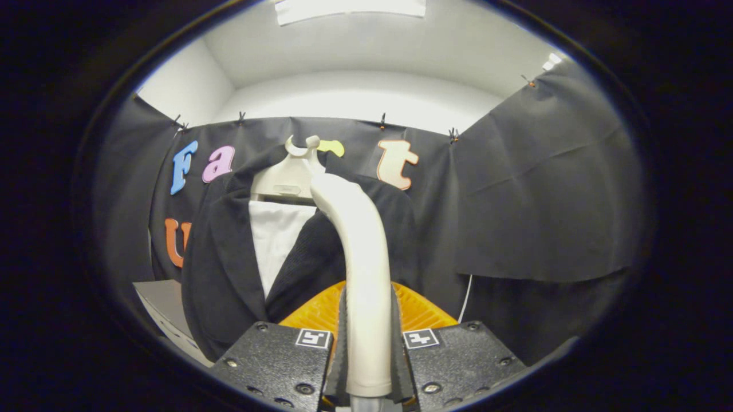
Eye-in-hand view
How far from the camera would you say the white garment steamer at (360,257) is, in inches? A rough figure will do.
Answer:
4
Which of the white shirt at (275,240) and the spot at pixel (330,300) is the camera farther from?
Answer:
white shirt at (275,240)
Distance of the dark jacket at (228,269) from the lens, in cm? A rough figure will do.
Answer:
19
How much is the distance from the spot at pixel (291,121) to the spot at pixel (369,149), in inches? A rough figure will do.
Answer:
18
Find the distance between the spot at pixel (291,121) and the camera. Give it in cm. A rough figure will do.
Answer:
79
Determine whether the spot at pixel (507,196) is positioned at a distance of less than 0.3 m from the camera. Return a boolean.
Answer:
false
